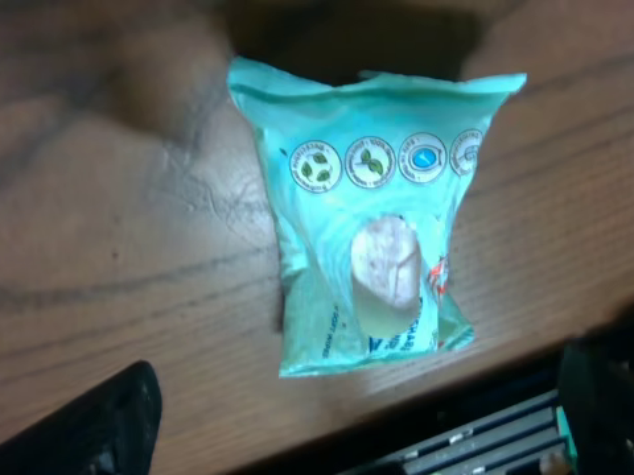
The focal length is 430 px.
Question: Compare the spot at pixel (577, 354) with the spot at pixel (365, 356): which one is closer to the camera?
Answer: spot at pixel (577, 354)

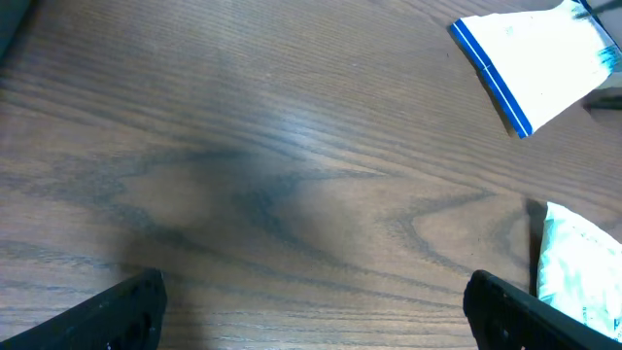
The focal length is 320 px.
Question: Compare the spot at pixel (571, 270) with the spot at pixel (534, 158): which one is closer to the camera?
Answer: spot at pixel (571, 270)

